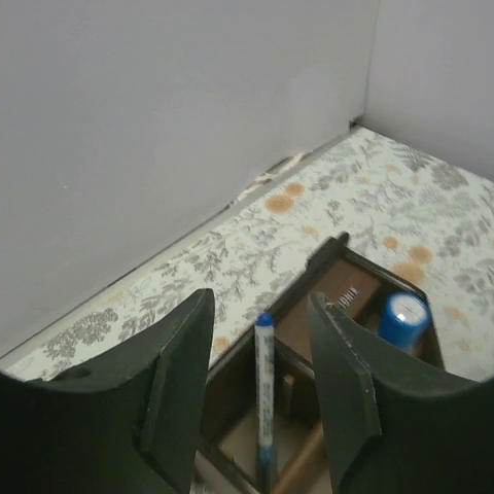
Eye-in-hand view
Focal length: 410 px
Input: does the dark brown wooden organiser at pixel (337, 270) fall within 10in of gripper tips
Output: yes
